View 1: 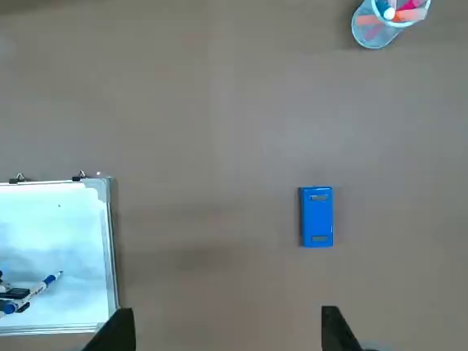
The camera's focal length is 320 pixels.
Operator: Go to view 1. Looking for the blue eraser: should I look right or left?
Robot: right
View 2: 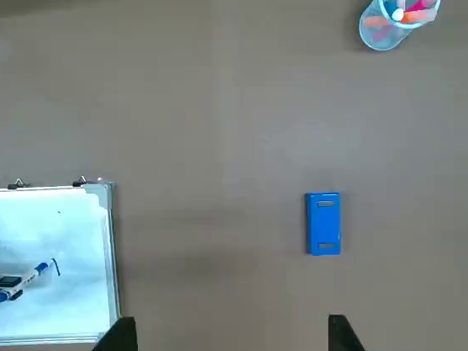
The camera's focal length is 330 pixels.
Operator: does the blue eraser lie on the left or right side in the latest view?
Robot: right
